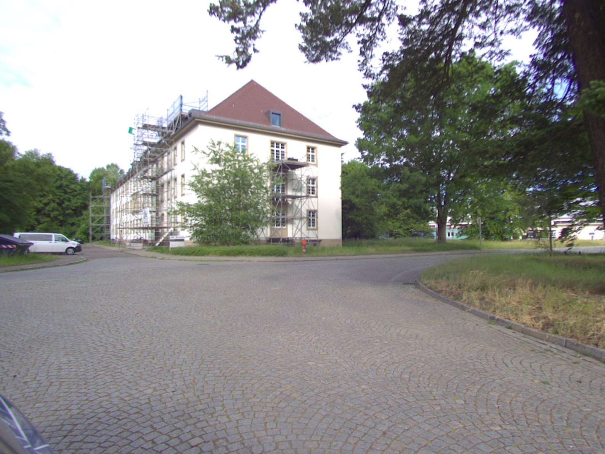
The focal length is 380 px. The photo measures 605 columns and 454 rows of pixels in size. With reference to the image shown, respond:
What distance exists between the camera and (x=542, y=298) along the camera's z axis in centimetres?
693

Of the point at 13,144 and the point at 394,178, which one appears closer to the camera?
the point at 394,178

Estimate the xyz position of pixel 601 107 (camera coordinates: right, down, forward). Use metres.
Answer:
(4.46, -1.73, 5.55)

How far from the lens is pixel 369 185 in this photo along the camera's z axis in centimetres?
3228

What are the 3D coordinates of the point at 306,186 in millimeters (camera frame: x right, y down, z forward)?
(459, -4291, 41499)

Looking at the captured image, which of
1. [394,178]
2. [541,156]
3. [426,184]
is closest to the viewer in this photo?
[541,156]

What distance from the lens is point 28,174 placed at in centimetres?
5830

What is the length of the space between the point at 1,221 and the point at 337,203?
137ft

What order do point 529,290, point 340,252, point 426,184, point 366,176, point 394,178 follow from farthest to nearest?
1. point 394,178
2. point 426,184
3. point 366,176
4. point 340,252
5. point 529,290

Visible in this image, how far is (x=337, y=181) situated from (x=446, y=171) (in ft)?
39.2

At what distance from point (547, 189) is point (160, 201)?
40858 millimetres

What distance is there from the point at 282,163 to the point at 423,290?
2760 cm

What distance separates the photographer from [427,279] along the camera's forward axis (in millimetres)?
11385

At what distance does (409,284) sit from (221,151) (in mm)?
27952

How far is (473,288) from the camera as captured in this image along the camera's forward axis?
8454 millimetres

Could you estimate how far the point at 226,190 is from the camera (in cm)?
3004

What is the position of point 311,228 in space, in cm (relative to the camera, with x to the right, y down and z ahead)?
(99, 21, 4170)

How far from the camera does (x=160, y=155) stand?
141 ft

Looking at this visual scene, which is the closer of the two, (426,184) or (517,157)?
(517,157)

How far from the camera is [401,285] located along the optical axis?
11.9 metres

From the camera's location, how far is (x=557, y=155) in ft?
25.1

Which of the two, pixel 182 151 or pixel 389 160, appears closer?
pixel 389 160

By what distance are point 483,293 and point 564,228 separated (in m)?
18.6
